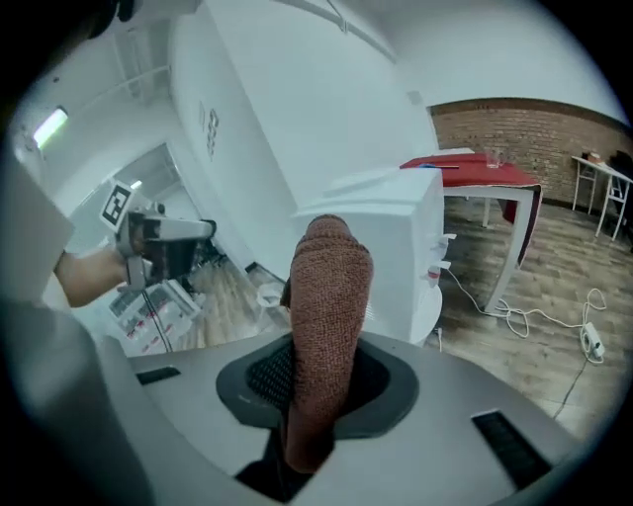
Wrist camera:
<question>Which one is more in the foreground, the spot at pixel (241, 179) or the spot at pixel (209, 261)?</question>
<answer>spot at pixel (241, 179)</answer>
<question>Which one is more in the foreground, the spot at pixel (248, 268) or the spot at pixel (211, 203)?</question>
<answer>spot at pixel (211, 203)</answer>
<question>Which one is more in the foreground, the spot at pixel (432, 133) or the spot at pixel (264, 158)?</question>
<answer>spot at pixel (264, 158)</answer>
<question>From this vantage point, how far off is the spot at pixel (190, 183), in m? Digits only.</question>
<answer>1.51</answer>
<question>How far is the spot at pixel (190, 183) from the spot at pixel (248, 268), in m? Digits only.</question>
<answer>1.51</answer>
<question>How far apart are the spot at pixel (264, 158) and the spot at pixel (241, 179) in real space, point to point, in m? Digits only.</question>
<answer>0.37</answer>
